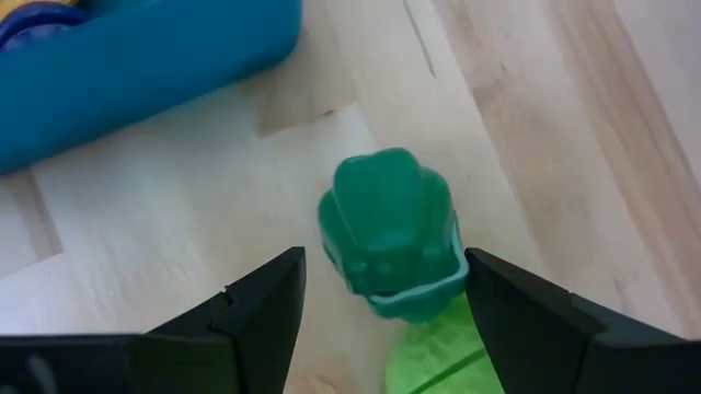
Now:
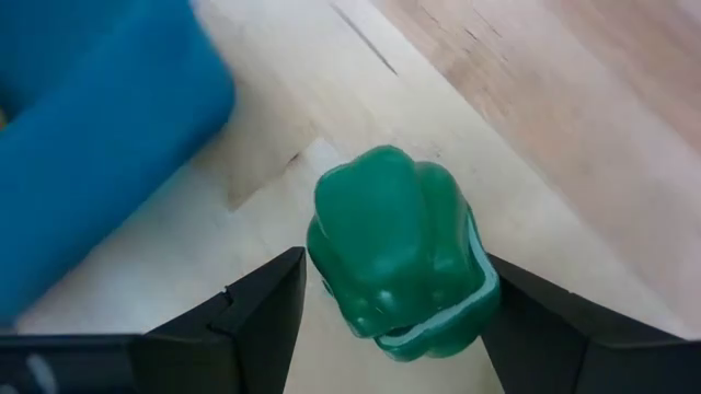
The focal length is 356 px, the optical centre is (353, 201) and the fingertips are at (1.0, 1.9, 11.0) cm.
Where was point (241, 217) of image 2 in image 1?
[266, 146]
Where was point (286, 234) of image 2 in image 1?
[301, 179]
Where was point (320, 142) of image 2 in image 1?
[353, 108]
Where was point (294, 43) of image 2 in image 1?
[360, 16]
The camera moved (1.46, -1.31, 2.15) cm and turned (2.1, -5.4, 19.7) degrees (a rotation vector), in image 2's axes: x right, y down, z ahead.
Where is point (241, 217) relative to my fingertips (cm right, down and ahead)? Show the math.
In image 1: (266, 146)
Lens distortion: small
Without the rotation = (266, 146) rotated by (-2.1, 5.4, -19.7) degrees = (290, 186)
Parallax in x = 290 - 241 = 49 px
Pixels from centre = 290 - 353 = -63 px
Depth = (focal length * move right - pixels from centre * move ahead) / parallax = (356 * 1.46 - (-63) * 2.15) / 49 = (519.76 - (-135.45)) / 49 = 655.21 / 49 = 13.4 cm
Right of the camera = (x - centre x) * depth / focal length = (241 - 353) * 13.4 / 356 = -4.2 cm
Down from the camera = (y - centre y) * depth / focal length = (217 - 201) * 13.4 / 356 = 0.6 cm
Offset = (right, down, depth) - fingertips = (-4.2, 0.6, 13.4) - (1.0, 1.9, 11.0) = (-5.2, -1.3, 2.4) cm
Between the fingers? no
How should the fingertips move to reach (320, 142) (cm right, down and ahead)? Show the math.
In image 1: (353, 108)
Lens distortion: small
Without the rotation = (353, 108) rotated by (-2.1, 5.4, -19.7) degrees = (357, 121)
Parallax in x = 357 - 320 = 37 px
Pixels from centre = 357 - 353 = 4 px
Depth = (focal length * move right - pixels from centre * move ahead) / parallax = (356 * 1.46 - 4 * 2.15) / 37 = (519.76 - 8.6) / 37 = 511.16 / 37 = 13.8 cm
Right of the camera = (x - centre x) * depth / focal length = (320 - 353) * 13.8 / 356 = -1.3 cm
Down from the camera = (y - centre y) * depth / focal length = (142 - 201) * 13.8 / 356 = -2.3 cm
Offset = (right, down, depth) - fingertips = (-1.3, -2.3, 13.8) - (1.0, 1.9, 11.0) = (-2.3, -4.2, 2.8) cm
Between the fingers? no
